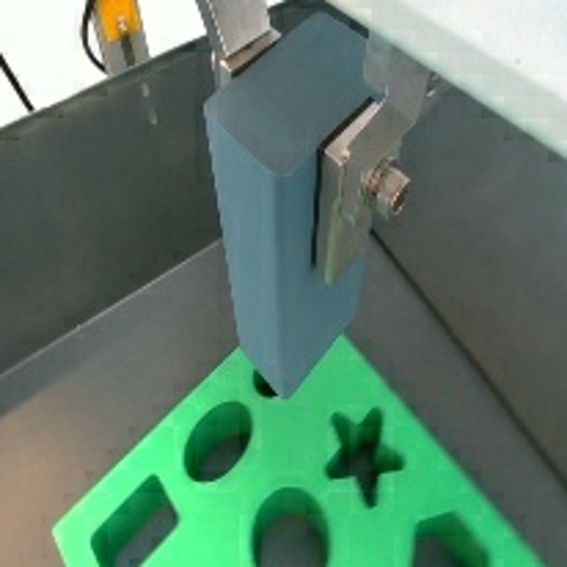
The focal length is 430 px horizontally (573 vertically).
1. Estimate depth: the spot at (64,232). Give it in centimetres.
Roughly 37.2 centimetres
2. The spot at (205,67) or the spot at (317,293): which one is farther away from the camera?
The spot at (205,67)
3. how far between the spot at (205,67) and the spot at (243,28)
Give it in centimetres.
Roughly 28.0 centimetres
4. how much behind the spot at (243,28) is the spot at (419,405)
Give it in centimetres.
Roughly 24.6 centimetres
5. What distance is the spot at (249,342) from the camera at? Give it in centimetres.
Roughly 18.3 centimetres
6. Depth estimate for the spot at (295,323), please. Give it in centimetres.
Roughly 16.1 centimetres
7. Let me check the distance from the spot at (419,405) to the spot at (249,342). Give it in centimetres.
Roughly 24.2 centimetres
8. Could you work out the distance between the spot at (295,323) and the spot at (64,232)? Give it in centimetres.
Roughly 29.2 centimetres
